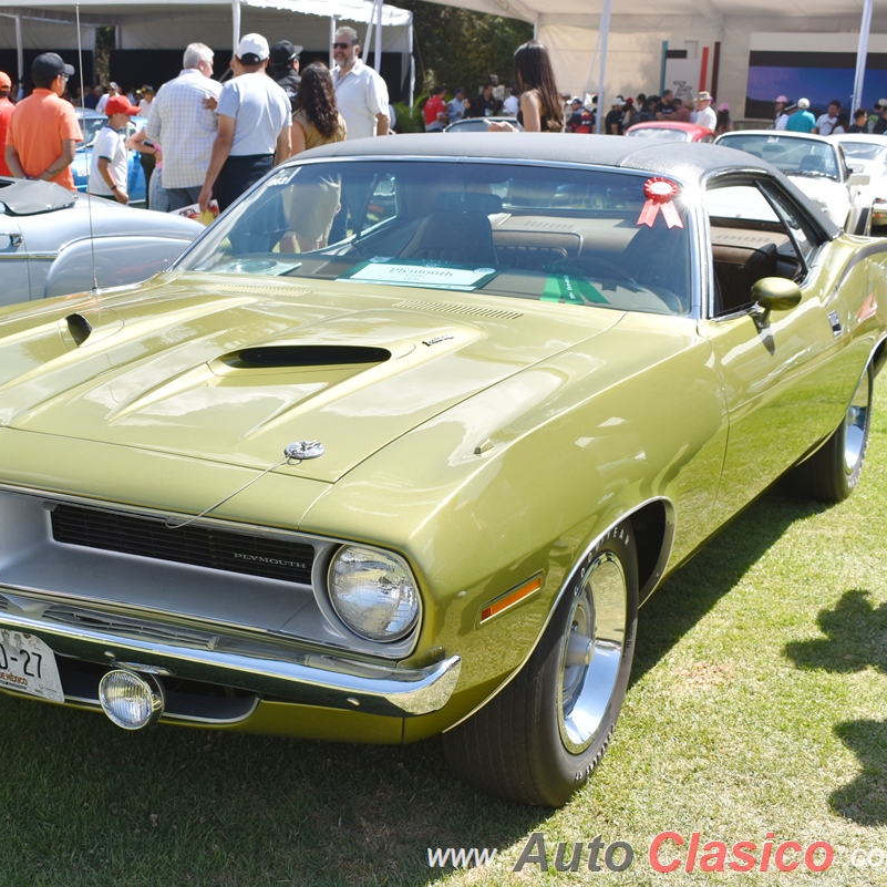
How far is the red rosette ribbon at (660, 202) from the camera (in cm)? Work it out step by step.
Opposite edges: (652, 177), (652, 226)
Real span ≈ 14.0 cm
Span in pixels = 226 - 177 = 49 px
Focal length ≈ 1200 px
Depth = focal length * real span / span in pixels = 1200 * 14.0 / 49 = 342.9 cm
